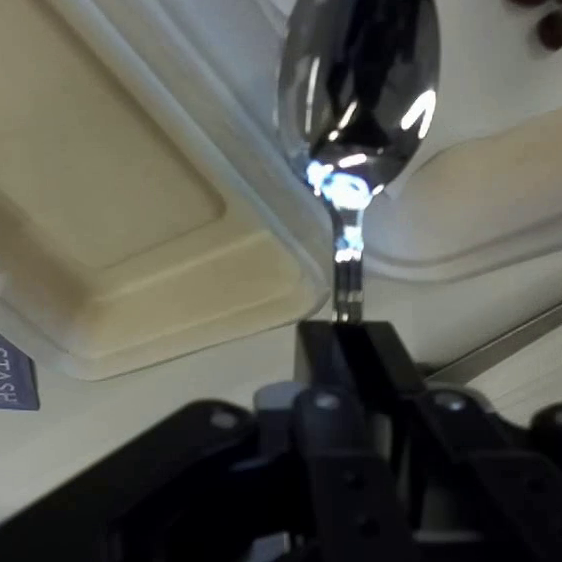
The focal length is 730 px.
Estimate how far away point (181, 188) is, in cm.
28.4
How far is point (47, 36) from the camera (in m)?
0.247
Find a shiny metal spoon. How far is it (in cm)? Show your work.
Position in the image: (361, 45)
Edge pixels: (278, 121), (426, 133)
Size in pixels = √((426 - 278)² + (133 - 121)²) = 148 px
Physical size ≈ 3.4 cm
Depth = focal length × physical size / size in pixels = 730 × 3.4 / 148 = 16.8 cm
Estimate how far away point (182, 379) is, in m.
0.370
